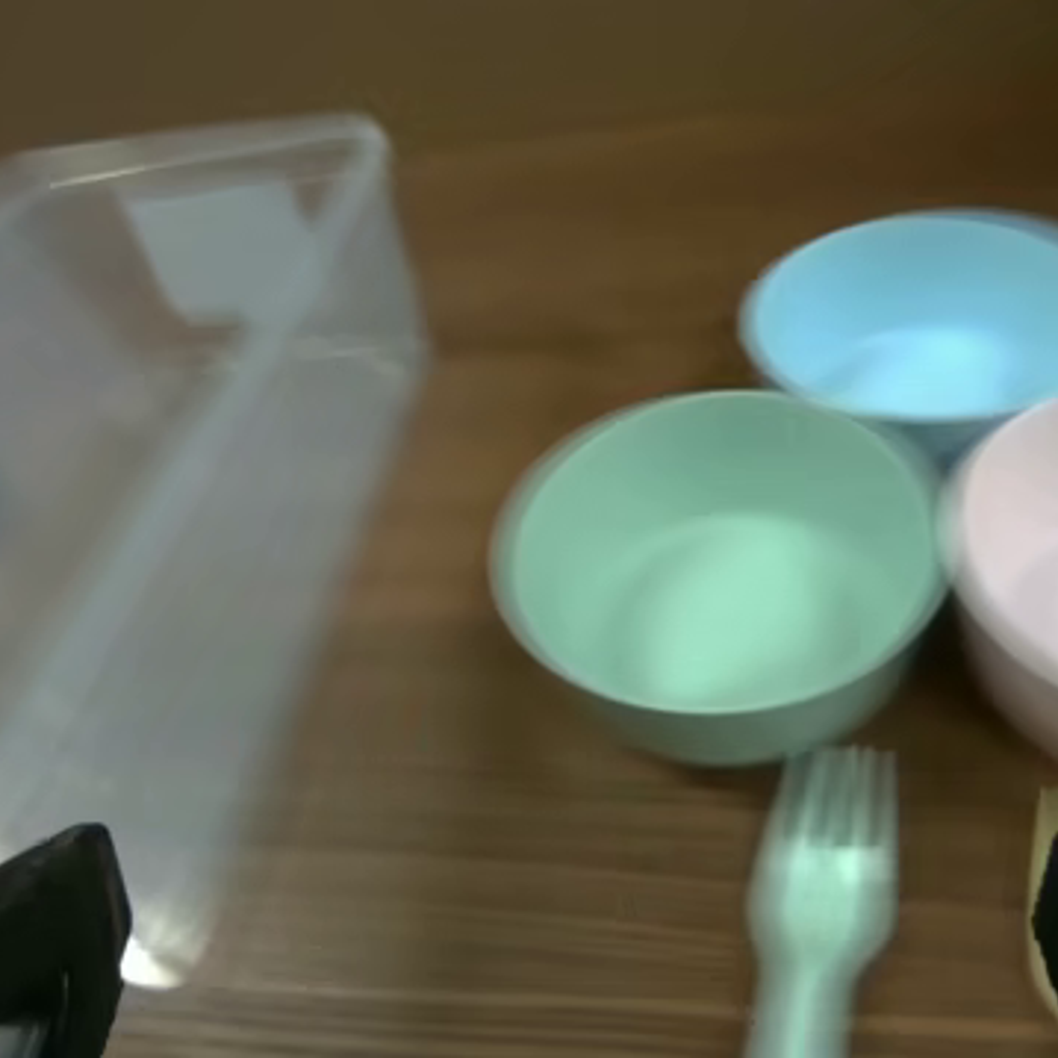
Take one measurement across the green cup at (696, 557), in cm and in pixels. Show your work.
Real span ≈ 12.0 cm
Edge pixels: (531, 475), (906, 662)
Apparent span = sqrt((906 - 531)^2 + (662 - 475)^2) = 419 px
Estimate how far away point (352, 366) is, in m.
0.351
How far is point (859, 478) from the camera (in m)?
0.289
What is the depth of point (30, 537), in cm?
39.0
